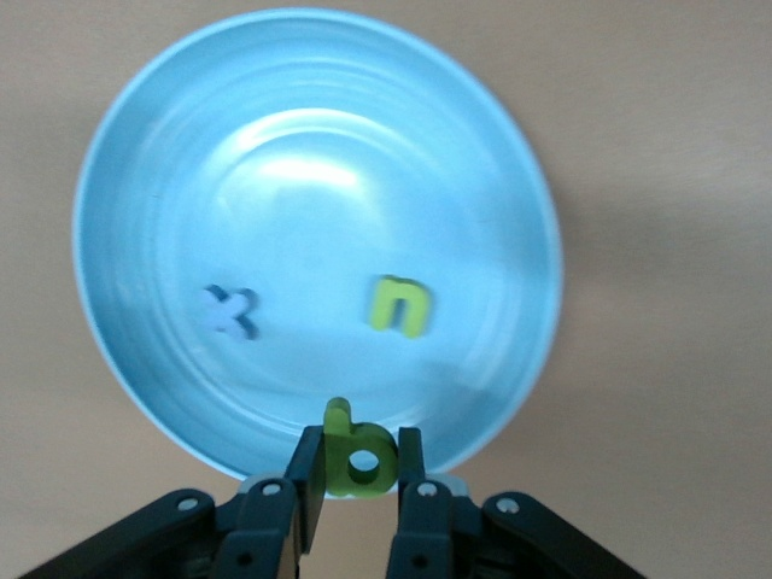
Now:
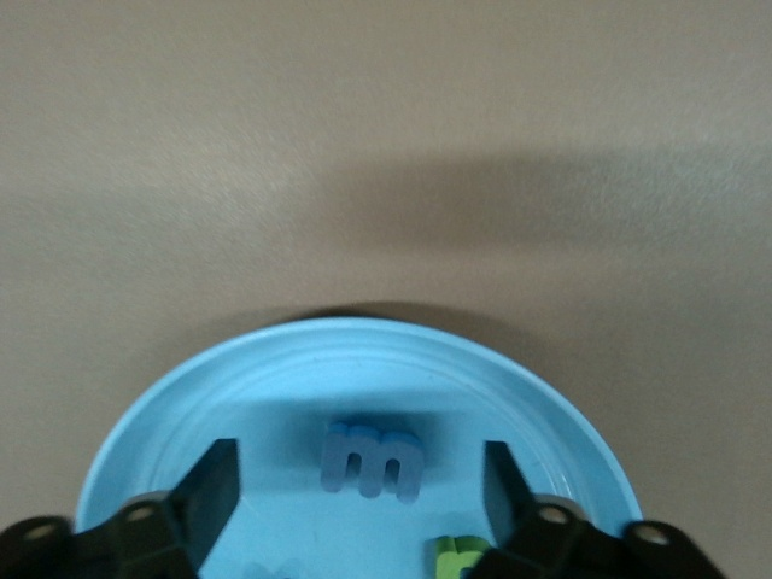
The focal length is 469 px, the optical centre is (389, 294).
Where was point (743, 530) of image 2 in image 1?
[654, 331]
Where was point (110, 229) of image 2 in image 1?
out of view
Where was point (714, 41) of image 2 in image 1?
out of view
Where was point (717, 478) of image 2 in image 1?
[643, 276]
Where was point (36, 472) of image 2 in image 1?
[56, 151]
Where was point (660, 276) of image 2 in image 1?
[635, 64]
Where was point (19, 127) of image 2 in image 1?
out of view
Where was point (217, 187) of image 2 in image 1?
out of view
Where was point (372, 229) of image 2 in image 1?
out of view
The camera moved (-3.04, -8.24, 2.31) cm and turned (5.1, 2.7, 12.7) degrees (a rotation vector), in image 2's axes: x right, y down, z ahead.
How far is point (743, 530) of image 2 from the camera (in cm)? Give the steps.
Match in image 1: (654, 331)
Lens distortion: small
With the camera's turn undone = (654, 331) rotated by (-5.1, -2.7, -12.7) degrees = (633, 316)
Shift in y = 316 - 530 = -214 px
Pixels from centre = 316 - 294 = 22 px
Depth = (focal length * move down - pixels from centre * move ahead) / shift = (469 * (-8.24) - 22 * 2.31) / (-214) = (-3864.56 - 50.82) / (-214) = -3915.38 / (-214) = 18.3 cm
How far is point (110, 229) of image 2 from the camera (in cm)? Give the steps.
Match in image 1: out of view, so can't triangulate
Estimated depth ~ 16.7 cm
